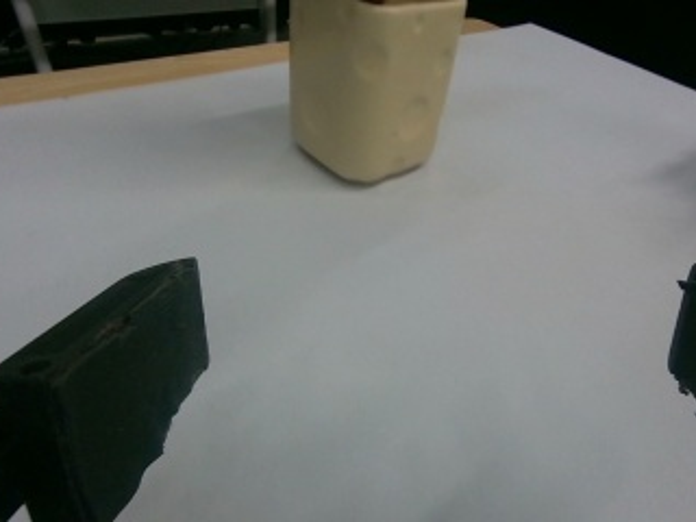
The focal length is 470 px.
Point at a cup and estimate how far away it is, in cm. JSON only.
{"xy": [377, 81], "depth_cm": 26.1}
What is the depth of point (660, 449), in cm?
20.2
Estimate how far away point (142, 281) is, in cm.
7.6
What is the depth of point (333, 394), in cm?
19.9
